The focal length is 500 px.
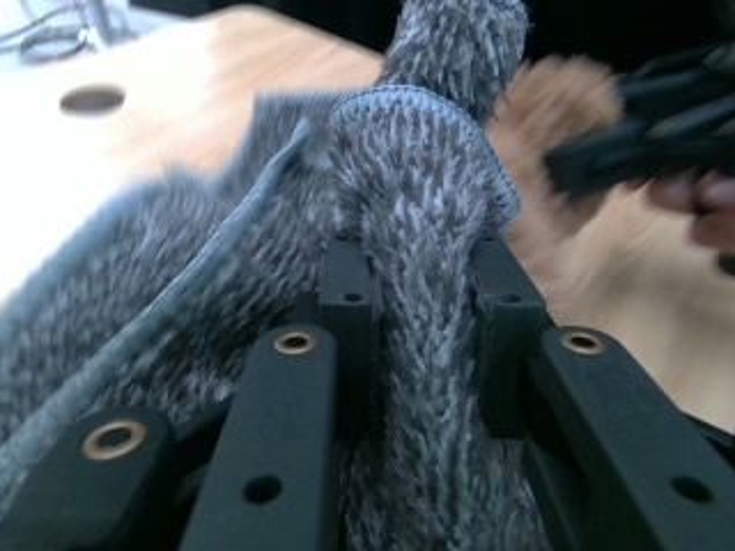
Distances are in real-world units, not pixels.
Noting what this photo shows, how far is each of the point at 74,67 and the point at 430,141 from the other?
0.466 metres

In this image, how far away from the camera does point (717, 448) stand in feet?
0.212

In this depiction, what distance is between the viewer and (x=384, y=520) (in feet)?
0.270

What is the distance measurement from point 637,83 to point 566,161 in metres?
0.070

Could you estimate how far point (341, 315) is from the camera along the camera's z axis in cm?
8.2

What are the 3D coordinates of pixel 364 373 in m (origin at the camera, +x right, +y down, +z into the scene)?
(-0.001, 0.017, 0.085)

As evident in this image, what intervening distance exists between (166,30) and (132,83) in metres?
0.121

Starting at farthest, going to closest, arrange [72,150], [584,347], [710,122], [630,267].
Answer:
[72,150]
[630,267]
[710,122]
[584,347]

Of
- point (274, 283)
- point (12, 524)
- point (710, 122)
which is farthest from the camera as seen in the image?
point (710, 122)

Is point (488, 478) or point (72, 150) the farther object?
point (72, 150)

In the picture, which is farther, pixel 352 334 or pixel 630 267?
pixel 630 267

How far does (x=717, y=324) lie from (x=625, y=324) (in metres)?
0.058

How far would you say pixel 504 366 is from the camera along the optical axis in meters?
0.084

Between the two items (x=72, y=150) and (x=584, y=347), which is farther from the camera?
(x=72, y=150)

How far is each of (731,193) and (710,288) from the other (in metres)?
0.130

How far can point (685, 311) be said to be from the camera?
29.2 cm

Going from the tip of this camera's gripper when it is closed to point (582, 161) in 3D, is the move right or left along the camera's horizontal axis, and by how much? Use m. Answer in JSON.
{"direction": "right", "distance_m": 0.076}

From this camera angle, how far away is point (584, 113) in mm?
209

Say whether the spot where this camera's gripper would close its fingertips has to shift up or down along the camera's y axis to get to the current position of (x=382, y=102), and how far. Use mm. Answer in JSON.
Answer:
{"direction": "up", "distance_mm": 43}

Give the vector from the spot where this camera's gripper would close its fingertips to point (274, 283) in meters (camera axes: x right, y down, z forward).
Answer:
(-0.036, -0.006, 0.013)

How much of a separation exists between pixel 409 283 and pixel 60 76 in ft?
1.533

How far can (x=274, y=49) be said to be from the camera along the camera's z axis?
505mm

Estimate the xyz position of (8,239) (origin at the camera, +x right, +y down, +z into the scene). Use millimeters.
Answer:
(-208, -21, 291)

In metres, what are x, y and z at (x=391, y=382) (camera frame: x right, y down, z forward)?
(0.004, 0.019, 0.088)

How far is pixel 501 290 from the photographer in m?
0.085

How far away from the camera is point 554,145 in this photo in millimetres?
209

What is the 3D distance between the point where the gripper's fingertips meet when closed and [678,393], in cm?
20.9
